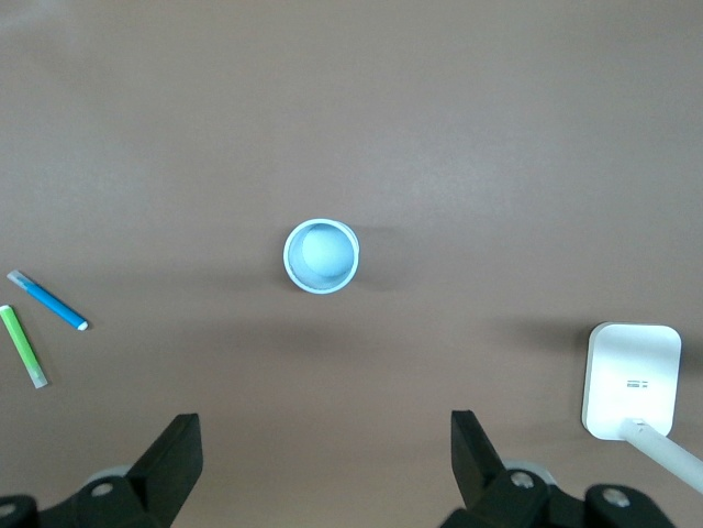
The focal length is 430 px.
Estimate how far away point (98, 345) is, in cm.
63.0
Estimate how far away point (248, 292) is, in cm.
61.1
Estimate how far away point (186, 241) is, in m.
0.606
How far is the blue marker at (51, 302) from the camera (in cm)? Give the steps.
Real size ≈ 13.6 cm
Endpoints: (11, 273), (86, 328)
Size in pixels = sqrt((86 - 11)^2 + (328 - 273)^2) = 93 px
Distance = focal length * real size / size in pixels = 430 * 13.6 / 93 = 62.9 cm
